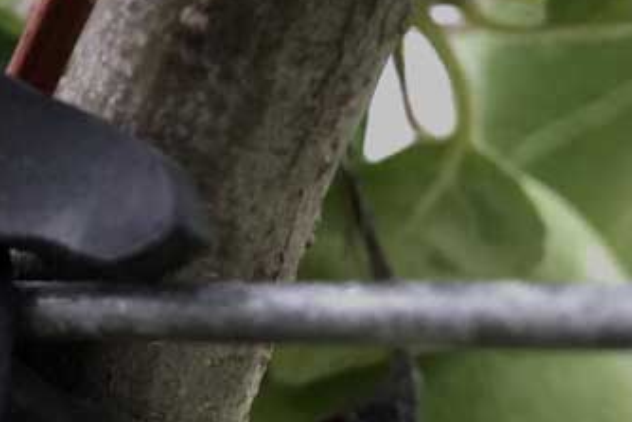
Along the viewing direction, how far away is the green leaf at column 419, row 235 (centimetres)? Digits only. 27.6
